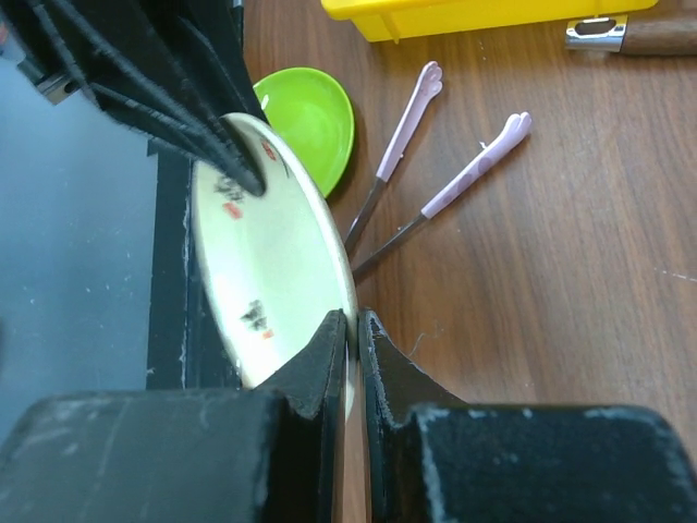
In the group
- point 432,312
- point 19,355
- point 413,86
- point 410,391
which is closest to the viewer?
point 410,391

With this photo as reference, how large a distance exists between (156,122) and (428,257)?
0.20m

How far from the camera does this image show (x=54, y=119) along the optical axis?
566 millimetres

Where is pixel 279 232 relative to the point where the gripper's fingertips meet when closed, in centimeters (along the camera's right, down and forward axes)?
(-3.5, -3.5, 5.2)

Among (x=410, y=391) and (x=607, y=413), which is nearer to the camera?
(x=607, y=413)

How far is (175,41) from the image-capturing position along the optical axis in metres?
0.17

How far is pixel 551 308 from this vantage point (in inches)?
11.05

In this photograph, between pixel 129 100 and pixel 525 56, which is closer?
pixel 129 100

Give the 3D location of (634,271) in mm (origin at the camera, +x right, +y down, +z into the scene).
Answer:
(173, 2, 265)

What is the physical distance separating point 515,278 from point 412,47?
216 mm

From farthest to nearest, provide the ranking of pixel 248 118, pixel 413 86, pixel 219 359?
1. pixel 219 359
2. pixel 413 86
3. pixel 248 118

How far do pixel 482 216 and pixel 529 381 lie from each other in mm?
119

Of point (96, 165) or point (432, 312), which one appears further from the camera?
point (96, 165)

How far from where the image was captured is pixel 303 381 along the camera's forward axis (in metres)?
0.08

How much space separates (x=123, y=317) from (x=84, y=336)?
0.06 meters

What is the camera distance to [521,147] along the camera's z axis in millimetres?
308

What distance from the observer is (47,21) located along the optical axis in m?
0.14

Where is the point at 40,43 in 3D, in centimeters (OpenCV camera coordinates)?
(-12.4, -8.8, 16.6)

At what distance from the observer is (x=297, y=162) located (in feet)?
0.47

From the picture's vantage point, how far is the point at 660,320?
25.4 centimetres

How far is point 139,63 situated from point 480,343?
0.825 feet

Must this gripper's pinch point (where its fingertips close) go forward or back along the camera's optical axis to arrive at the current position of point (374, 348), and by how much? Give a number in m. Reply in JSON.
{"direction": "back", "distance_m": 0.044}

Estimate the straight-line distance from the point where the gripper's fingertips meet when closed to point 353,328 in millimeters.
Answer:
12

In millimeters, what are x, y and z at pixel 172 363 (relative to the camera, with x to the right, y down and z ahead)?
(-175, 90, 404)

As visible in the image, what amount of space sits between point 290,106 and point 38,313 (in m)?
0.39

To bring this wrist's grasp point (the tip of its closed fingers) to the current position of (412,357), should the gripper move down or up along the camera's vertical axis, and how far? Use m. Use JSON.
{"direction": "down", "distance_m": 0.048}

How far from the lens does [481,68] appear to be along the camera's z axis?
1.090 ft
